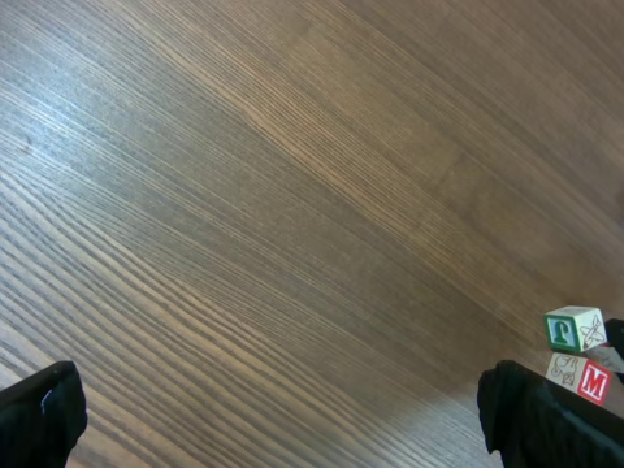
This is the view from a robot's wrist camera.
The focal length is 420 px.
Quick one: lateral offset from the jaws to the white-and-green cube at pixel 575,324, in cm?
right: 23.6 cm
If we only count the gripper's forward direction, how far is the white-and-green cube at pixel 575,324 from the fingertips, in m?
0.207 m
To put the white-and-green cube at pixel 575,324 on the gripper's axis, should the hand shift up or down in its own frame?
down
